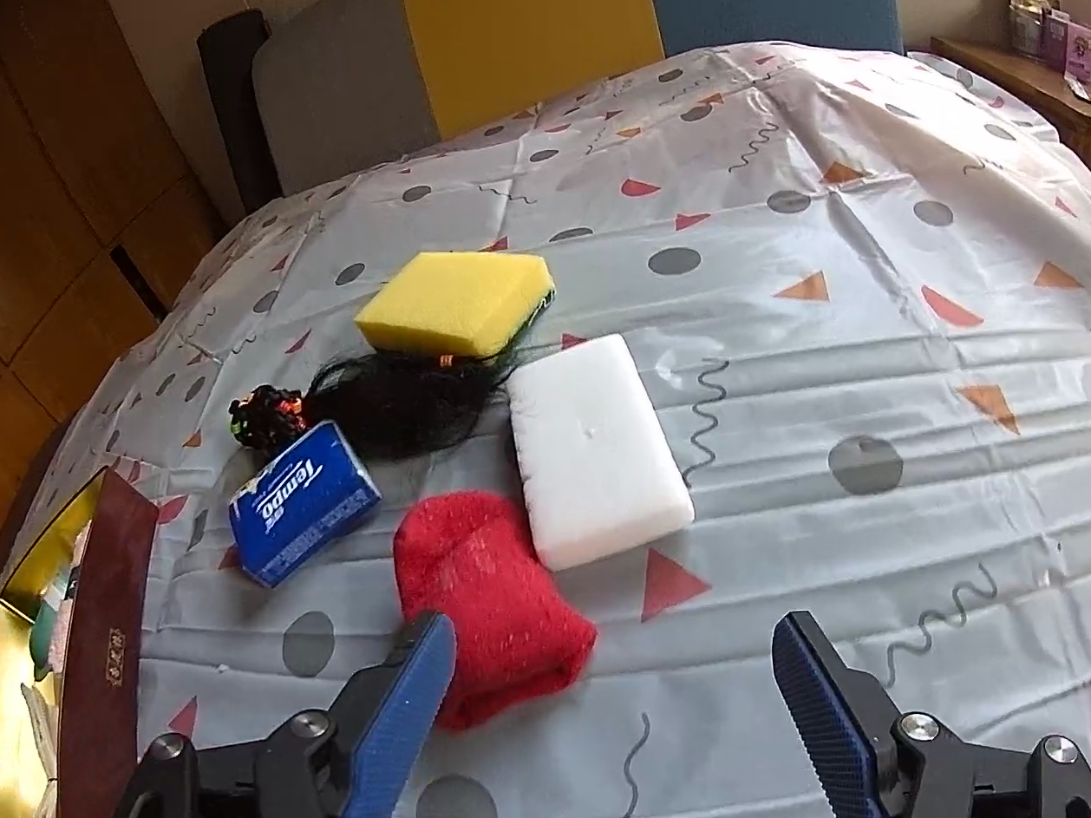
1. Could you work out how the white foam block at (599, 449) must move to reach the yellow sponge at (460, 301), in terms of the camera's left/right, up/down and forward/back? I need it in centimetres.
Left: 7.5 cm, up: 8.2 cm, forward: 6.5 cm
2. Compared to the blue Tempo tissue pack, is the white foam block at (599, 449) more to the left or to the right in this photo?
Right
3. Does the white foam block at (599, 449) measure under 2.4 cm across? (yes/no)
No
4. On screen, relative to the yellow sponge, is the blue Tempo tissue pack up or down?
Down
